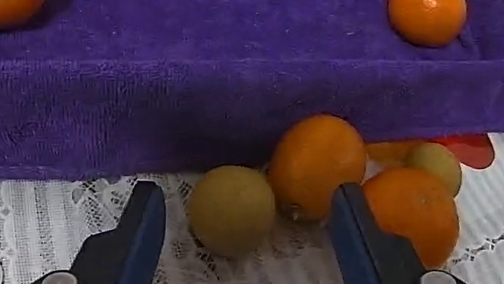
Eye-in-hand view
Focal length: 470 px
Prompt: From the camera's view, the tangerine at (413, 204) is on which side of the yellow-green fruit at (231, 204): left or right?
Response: right

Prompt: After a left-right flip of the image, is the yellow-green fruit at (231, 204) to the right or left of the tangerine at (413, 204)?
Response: right

